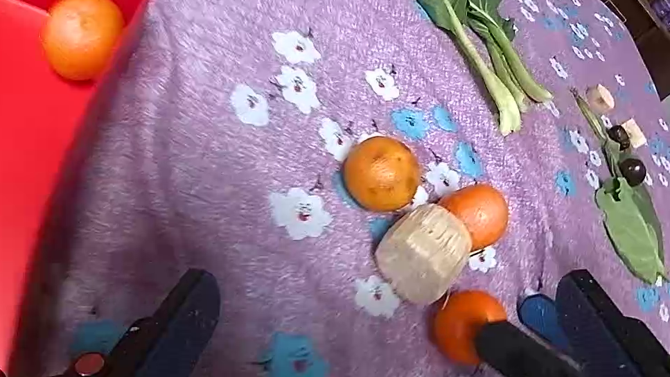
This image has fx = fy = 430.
Estimate the pale beige cylinder chunk at [422, 254]'s real width, not how big it looks in the image.
About 4.0 centimeters, judging by the image.
Estimate the distance between the camera and the pale beige cylinder chunk at [422, 254].
Somewhere near 15.9 centimeters.
The pale beige cylinder chunk at [422, 254] to the leaf at [634, 233], how far?
Somewhere around 25.1 centimeters.
Who's closer to the camera, the leaf at [634, 233] or the orange at [84, 26]?
That would be the orange.
